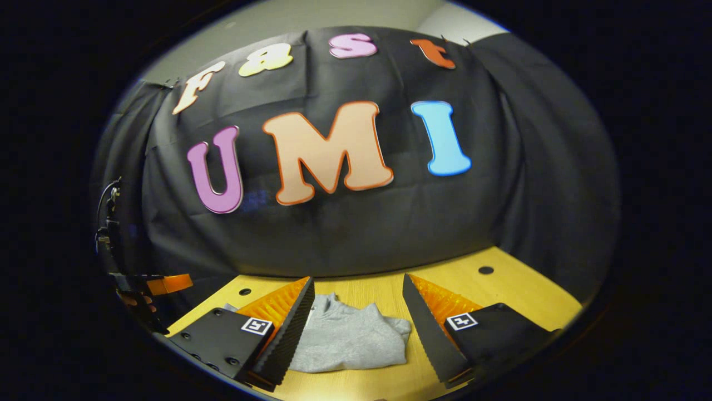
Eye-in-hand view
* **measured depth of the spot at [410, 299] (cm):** 11
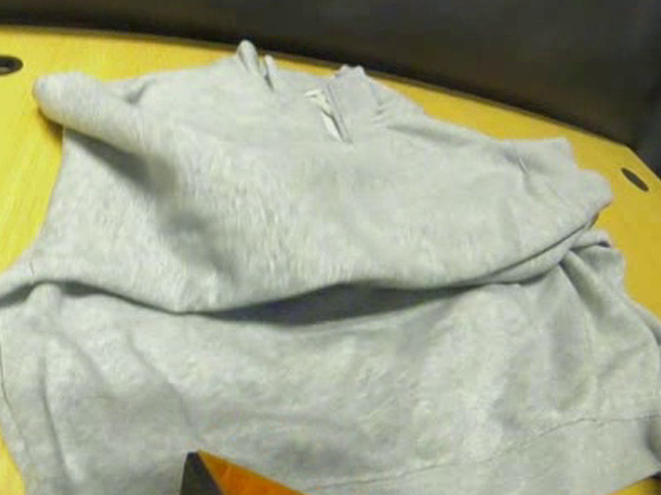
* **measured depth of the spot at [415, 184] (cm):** 38
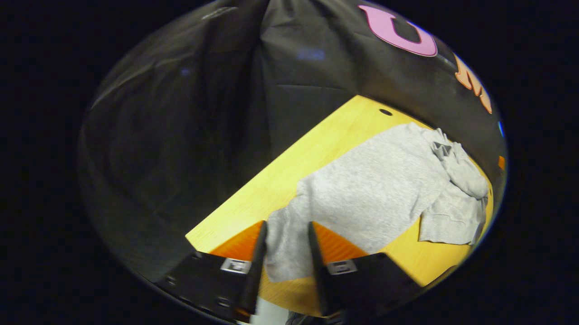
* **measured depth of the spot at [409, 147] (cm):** 23
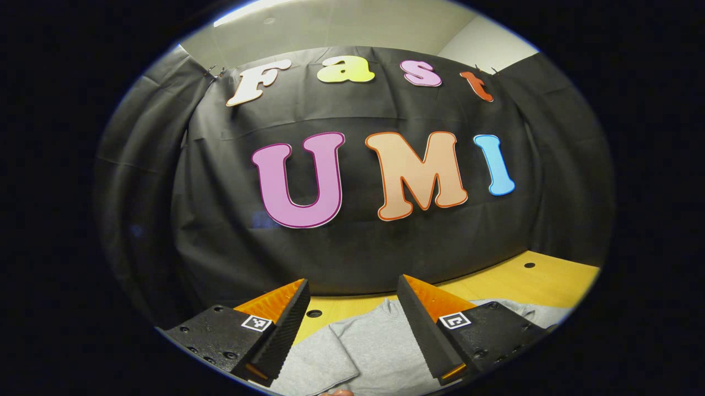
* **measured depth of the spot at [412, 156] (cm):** 55
